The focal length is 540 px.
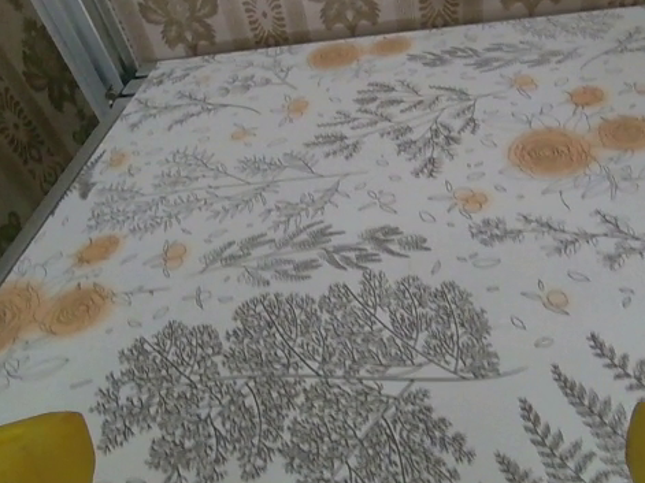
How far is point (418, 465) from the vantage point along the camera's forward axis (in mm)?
170

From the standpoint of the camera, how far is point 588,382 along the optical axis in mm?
178

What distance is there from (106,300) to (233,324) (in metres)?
0.069

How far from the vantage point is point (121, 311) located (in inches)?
9.67

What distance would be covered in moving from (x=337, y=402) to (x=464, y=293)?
0.068 metres

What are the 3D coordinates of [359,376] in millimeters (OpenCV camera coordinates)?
(14, 50, 197)

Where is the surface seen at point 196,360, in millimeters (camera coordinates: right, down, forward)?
(-51, 48, 218)

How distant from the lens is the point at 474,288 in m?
0.215

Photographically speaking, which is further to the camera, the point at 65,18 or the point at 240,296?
the point at 65,18

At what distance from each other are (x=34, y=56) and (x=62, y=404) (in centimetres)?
31.1

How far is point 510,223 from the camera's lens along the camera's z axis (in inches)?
9.27

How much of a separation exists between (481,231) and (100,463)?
178 millimetres

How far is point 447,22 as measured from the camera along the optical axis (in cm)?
42.2

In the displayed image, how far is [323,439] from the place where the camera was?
18.3 centimetres

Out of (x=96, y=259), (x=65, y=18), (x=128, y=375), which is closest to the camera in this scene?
(x=128, y=375)

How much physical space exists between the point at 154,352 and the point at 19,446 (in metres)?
0.148

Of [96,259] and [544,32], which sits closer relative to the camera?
[96,259]

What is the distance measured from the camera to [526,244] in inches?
8.87

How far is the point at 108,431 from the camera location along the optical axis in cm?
20.3

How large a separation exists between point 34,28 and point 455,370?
410mm

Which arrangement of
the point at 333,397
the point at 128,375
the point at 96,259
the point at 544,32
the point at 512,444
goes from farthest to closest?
the point at 544,32
the point at 96,259
the point at 128,375
the point at 333,397
the point at 512,444

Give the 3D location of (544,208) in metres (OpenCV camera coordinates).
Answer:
(0.101, -0.015, 0.238)
